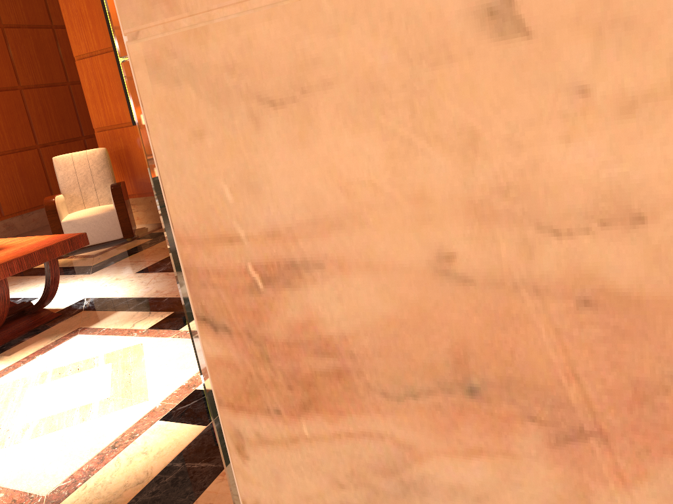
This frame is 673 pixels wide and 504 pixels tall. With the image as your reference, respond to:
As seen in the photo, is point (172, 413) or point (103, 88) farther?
point (103, 88)

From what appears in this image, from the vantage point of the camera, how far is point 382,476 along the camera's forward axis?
285mm

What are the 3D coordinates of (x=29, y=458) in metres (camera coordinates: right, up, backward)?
(-1.17, -0.88, -2.23)

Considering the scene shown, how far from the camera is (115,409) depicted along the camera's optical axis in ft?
8.16

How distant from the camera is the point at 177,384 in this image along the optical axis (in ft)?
8.56

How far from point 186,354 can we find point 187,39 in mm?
2841

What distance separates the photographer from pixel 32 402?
270 cm

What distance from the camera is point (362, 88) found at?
23cm

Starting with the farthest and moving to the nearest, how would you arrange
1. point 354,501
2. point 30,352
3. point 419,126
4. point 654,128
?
point 30,352 > point 354,501 > point 419,126 > point 654,128

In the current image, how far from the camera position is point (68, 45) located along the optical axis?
8.56m

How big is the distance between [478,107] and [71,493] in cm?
220

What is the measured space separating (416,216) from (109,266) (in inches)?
206

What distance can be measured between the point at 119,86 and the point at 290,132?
21.8 feet

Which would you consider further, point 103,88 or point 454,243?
point 103,88

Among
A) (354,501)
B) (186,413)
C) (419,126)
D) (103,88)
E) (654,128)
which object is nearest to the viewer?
(654,128)

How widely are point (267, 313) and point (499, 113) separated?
14cm

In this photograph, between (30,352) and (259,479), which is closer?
(259,479)

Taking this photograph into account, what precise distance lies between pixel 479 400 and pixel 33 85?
9.09 m

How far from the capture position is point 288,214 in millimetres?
263

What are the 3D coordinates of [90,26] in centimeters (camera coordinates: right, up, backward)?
(-263, 217, -623)

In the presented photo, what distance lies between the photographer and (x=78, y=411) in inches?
99.7

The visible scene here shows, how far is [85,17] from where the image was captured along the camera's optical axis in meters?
6.23

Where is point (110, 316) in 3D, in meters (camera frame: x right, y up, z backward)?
(-1.44, -0.56, -3.71)
